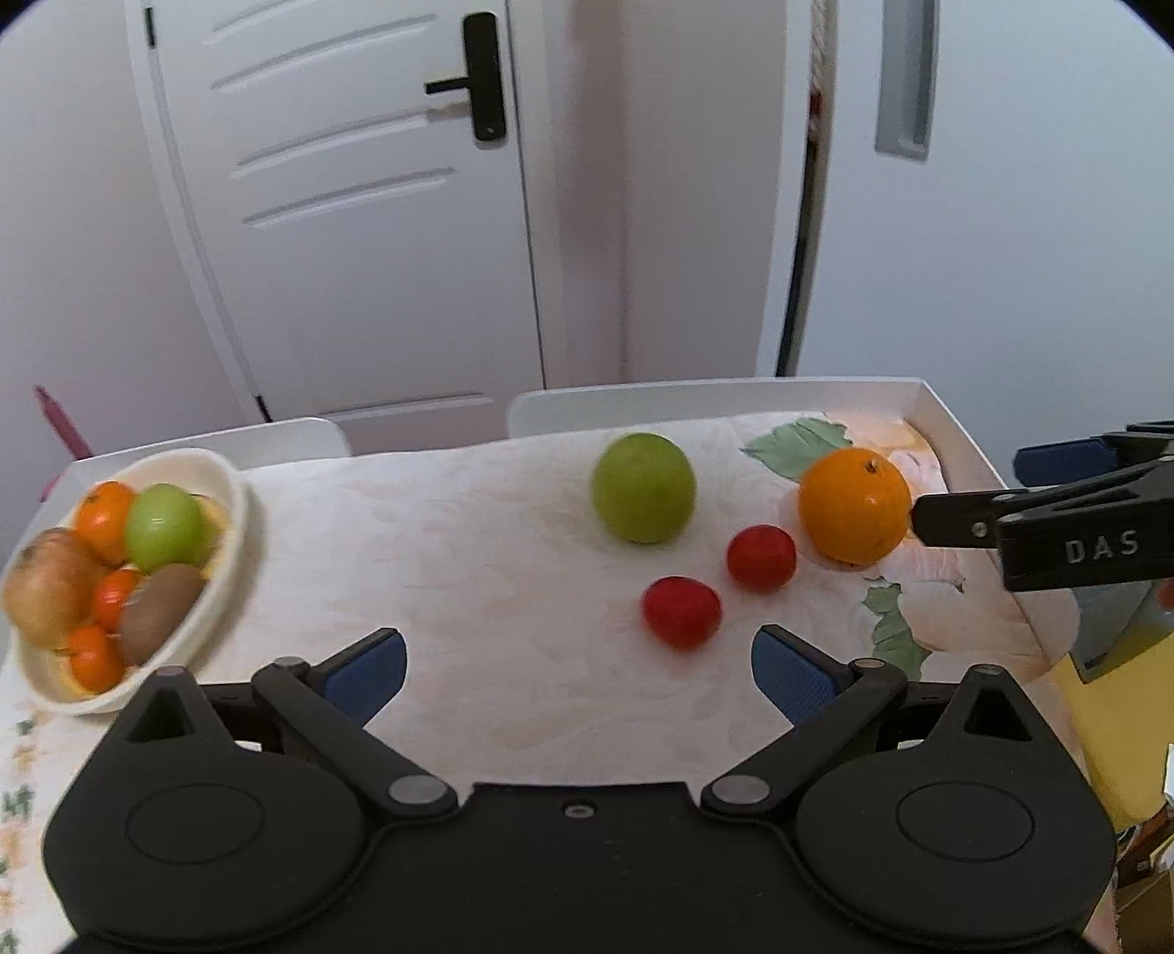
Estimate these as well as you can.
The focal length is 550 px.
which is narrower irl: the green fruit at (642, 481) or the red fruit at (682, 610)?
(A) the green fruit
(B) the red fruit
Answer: B
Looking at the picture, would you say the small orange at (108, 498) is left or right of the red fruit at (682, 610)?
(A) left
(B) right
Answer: A
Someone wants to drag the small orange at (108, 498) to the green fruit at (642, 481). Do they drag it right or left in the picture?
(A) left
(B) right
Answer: B
